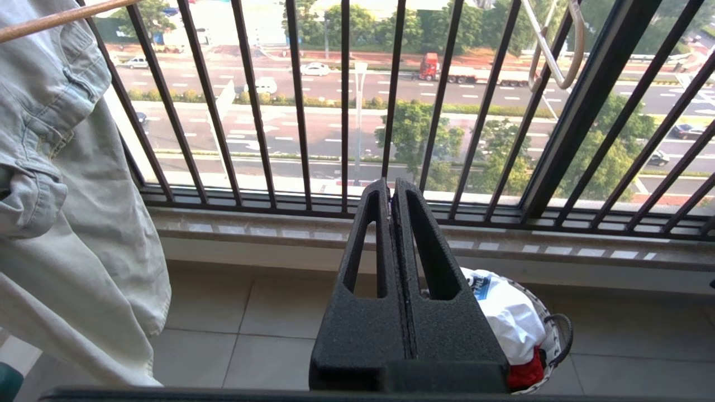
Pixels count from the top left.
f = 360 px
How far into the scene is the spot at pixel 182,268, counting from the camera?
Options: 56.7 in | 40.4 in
56.7 in
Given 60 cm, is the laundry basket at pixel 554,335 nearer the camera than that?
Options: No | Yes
No
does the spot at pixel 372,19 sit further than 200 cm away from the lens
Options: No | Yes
No
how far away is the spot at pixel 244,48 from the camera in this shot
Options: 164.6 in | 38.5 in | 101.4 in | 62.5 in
38.5 in
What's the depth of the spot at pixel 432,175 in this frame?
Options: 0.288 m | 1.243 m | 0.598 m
1.243 m
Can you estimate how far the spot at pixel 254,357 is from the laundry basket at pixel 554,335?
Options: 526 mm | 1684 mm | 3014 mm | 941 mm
941 mm
